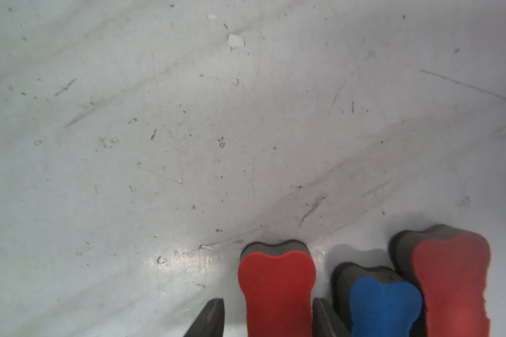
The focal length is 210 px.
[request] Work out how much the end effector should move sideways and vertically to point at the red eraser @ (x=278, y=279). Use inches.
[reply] 0.2 inches right; 0.4 inches up.
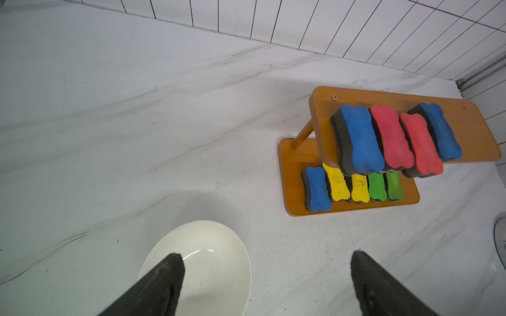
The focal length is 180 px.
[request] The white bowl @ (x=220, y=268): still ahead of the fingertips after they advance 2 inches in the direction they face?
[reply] Yes.
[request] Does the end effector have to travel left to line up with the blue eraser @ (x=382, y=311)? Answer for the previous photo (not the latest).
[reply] No.
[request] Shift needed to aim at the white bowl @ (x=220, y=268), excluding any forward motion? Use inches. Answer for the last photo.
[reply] 2.4 inches left; 6.1 inches down.
